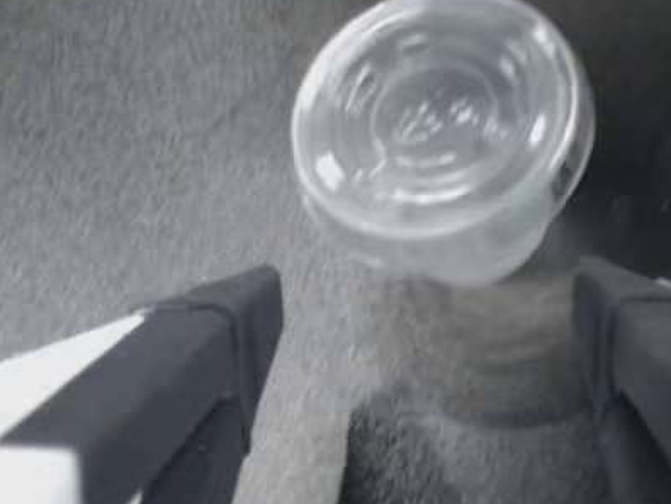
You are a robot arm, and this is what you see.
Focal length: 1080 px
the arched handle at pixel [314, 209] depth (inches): Not found.
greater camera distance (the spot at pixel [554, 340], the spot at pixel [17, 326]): spot at pixel [17, 326]
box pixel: No box visible.
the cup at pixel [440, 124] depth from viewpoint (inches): 6
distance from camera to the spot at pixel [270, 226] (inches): 8
